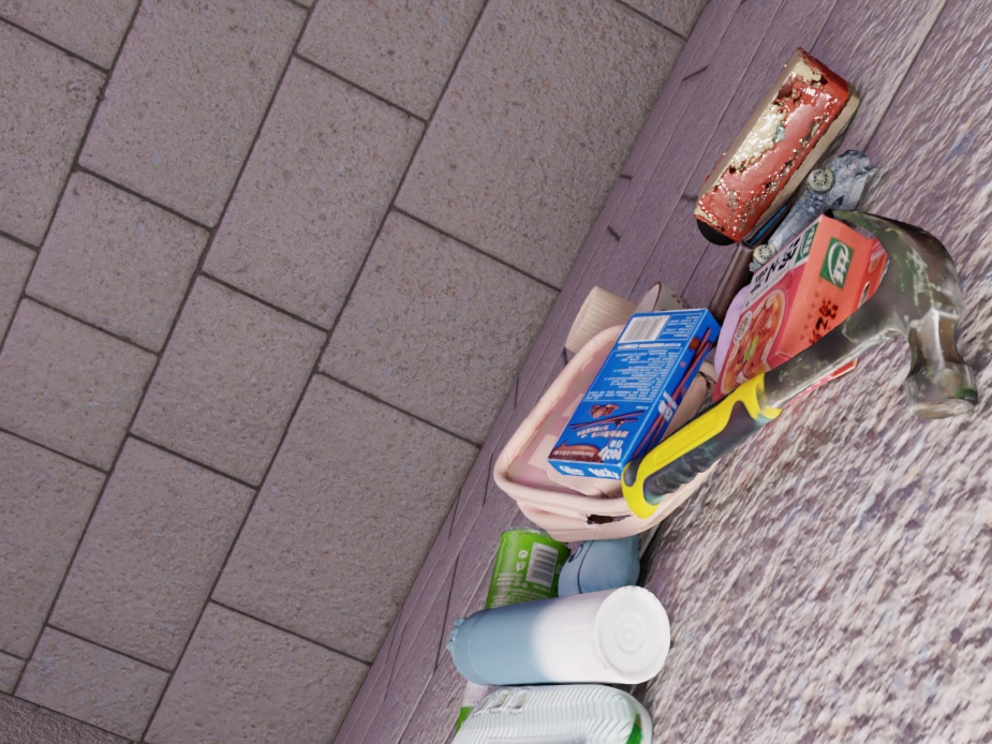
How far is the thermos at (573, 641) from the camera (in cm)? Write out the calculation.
Edge pixels: (449, 638), (670, 636)
Real size across the view: about 16.5 cm
Size in pixels = sqrt((670 - 449)^2 + (638 - 636)^2) = 221 px
Focal length: about 980 px
Depth = focal length * real size / size in pixels = 980 * 16.5 / 221 = 73.2 cm
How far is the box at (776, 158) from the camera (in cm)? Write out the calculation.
Edge pixels: (833, 71), (709, 242)
Real size across the view: about 19.1 cm
Size in pixels = sqrt((833 - 709)^2 + (242 - 71)^2) = 211 px
Depth = focal length * real size / size in pixels = 980 * 19.1 / 211 = 88.7 cm
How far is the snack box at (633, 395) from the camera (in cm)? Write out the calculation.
Edge pixels: (685, 309), (587, 477)
Real size across the view: about 15.5 cm
Size in pixels = sqrt((685 - 587)^2 + (477 - 309)^2) = 194 px
Depth = focal length * real size / size in pixels = 980 * 15.5 / 194 = 78.3 cm
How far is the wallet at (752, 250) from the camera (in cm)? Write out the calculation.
Edge pixels: (796, 193), (712, 311)
Real size across the view: about 12.3 cm
Size in pixels = sqrt((796 - 712)^2 + (311 - 193)^2) = 145 px
Depth = focal length * real size / size in pixels = 980 * 12.3 / 145 = 83.1 cm
